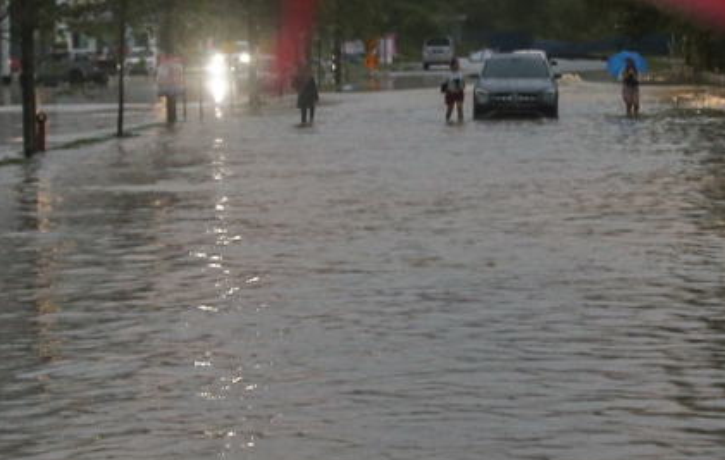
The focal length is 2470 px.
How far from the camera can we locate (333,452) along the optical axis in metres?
10.4

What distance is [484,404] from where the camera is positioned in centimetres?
1177

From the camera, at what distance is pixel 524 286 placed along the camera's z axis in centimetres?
1715

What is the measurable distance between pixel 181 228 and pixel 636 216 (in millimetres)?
4376

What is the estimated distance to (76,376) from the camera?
12968 millimetres

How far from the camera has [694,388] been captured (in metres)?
12.3

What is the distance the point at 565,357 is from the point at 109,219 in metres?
11.3

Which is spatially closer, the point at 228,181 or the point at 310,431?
the point at 310,431

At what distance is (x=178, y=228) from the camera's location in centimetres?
2285

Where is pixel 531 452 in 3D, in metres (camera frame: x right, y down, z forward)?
(0.71, 0.94, 10.40)

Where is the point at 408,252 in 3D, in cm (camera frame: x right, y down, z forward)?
(38, 18, 1993)

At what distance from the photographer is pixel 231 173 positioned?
32.0 metres

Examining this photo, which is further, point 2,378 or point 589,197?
point 589,197

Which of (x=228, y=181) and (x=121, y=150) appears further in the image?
(x=121, y=150)

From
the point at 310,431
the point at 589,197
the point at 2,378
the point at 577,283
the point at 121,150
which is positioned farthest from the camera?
the point at 121,150

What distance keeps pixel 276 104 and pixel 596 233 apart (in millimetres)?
40393

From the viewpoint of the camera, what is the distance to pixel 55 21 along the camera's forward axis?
4124 cm

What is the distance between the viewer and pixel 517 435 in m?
10.9

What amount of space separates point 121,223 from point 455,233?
3634 millimetres

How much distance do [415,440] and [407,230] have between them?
11511mm

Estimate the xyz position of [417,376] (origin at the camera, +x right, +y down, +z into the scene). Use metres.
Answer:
(0.29, 0.76, 12.77)

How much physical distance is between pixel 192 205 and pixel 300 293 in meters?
9.14

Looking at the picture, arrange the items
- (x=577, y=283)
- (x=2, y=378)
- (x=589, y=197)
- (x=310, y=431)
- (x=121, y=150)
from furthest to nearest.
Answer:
(x=121, y=150) > (x=589, y=197) > (x=577, y=283) > (x=2, y=378) > (x=310, y=431)
